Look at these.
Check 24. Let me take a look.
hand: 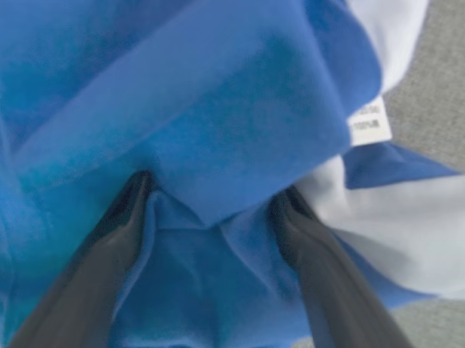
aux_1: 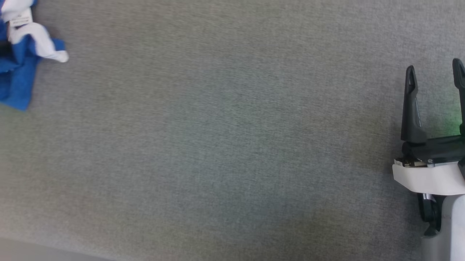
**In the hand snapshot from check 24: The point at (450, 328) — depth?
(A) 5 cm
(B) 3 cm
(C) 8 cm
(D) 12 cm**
D

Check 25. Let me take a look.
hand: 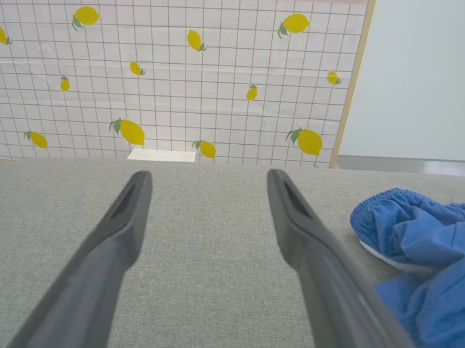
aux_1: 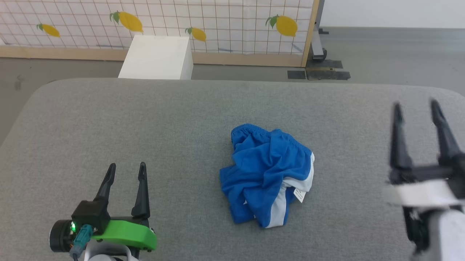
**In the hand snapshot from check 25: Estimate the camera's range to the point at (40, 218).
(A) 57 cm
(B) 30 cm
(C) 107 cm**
B

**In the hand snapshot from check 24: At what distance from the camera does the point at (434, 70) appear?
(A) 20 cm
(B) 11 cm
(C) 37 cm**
B

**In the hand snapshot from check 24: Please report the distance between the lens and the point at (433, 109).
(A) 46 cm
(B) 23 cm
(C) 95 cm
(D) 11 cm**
D

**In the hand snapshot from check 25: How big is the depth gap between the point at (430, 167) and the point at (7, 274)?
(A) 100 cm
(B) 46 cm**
A

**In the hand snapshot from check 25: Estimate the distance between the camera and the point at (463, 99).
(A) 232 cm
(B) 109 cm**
B

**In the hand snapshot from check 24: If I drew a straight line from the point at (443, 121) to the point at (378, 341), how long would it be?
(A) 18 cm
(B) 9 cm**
B

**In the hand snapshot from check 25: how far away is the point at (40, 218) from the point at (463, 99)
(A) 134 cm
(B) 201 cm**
A

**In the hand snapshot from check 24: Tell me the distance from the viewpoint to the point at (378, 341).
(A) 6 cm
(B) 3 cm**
A

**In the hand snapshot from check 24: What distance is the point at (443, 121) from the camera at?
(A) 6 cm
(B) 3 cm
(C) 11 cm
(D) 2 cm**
C

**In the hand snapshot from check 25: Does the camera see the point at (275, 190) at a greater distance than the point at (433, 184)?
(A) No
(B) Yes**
A

